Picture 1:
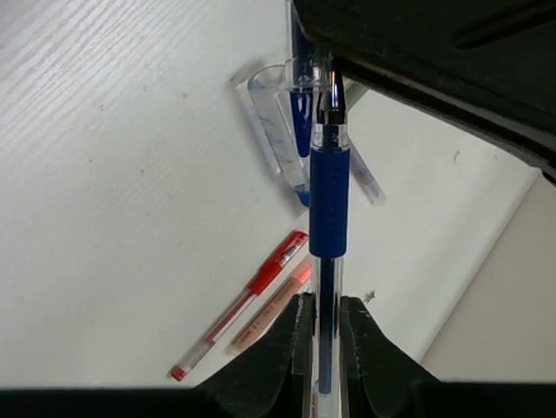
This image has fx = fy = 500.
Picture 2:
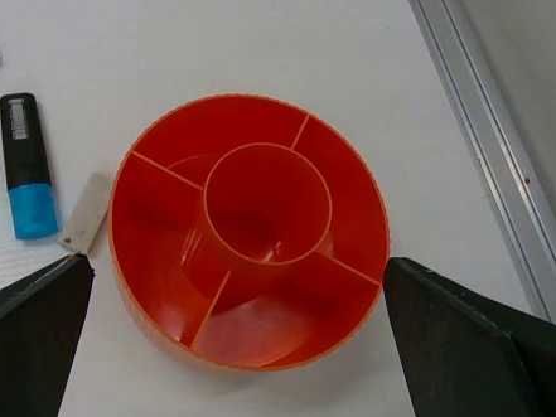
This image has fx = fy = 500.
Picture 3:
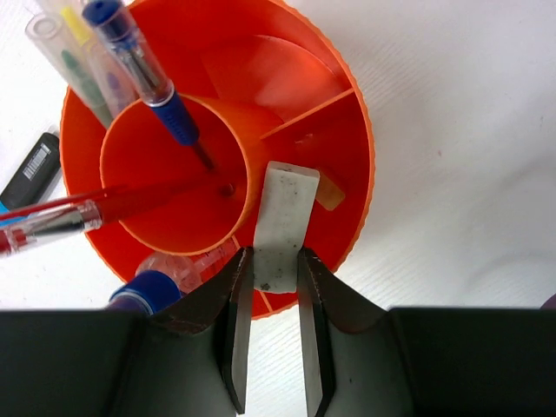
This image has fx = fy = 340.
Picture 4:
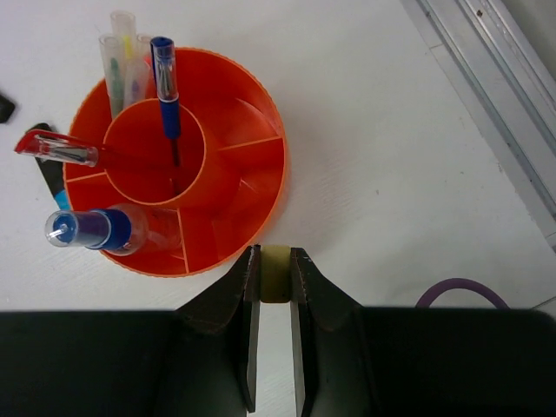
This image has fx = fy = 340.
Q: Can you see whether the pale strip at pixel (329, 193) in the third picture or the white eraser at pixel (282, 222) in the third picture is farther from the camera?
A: the pale strip
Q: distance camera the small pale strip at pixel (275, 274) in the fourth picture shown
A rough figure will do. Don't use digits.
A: thirteen centimetres
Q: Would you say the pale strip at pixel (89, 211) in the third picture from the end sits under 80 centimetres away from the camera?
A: yes
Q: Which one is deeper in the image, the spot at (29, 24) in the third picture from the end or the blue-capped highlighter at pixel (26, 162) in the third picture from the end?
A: the spot at (29, 24) in the third picture from the end
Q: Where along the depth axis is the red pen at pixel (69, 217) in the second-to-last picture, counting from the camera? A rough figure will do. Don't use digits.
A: eleven centimetres
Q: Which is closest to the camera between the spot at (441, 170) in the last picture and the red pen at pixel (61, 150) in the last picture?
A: the red pen at pixel (61, 150) in the last picture
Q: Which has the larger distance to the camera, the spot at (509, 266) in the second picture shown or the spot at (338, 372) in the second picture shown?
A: the spot at (509, 266) in the second picture shown
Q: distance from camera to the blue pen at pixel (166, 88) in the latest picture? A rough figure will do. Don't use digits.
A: seventeen centimetres
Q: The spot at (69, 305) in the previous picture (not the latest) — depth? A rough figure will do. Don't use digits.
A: thirty-one centimetres
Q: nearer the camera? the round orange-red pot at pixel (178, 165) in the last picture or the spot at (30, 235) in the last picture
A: the round orange-red pot at pixel (178, 165) in the last picture
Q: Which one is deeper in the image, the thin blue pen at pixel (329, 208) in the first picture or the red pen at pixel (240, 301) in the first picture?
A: the red pen
